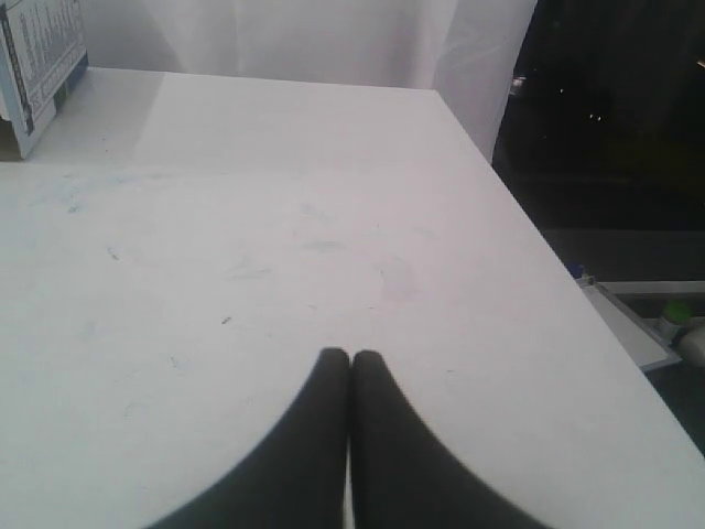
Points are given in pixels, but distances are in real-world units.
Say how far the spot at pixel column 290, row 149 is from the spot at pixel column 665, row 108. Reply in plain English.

The spot at pixel column 290, row 149 and the spot at pixel column 665, row 108 are 110.2 cm apart.

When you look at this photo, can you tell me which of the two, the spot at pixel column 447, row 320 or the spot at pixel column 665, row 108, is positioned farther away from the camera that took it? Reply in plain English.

Comparing the spot at pixel column 447, row 320 with the spot at pixel column 665, row 108, the object at greater depth is the spot at pixel column 665, row 108.

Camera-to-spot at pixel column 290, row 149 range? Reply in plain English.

The estimated depth of the spot at pixel column 290, row 149 from the camera is 54.8 cm.

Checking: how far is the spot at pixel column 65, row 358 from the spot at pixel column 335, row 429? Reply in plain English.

The real-world distance between the spot at pixel column 65, row 358 and the spot at pixel column 335, row 429 is approximately 27.8 cm.

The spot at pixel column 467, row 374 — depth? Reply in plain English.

The spot at pixel column 467, row 374 lies at roughly 32.4 cm from the camera.

